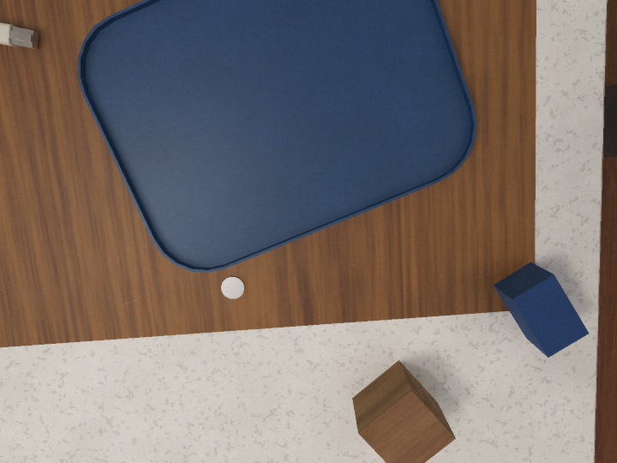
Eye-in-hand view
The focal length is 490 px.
The actual distance between the coin at (232, 287) and the block at (401, 417) is close to 15.8 cm.
The distance of the plug at (18, 36) from the tray at (272, 116) is about 18.4 cm.
From the lens, the plug at (18, 36) is about 34.0 cm away.
Along the camera's viewing axis, the coin at (232, 287) is 38.2 cm out.
The distance between the camera and the tray at (272, 116) comes out to 35.8 cm.
Along the camera's viewing axis, the block at (401, 417) is 34.9 cm out.
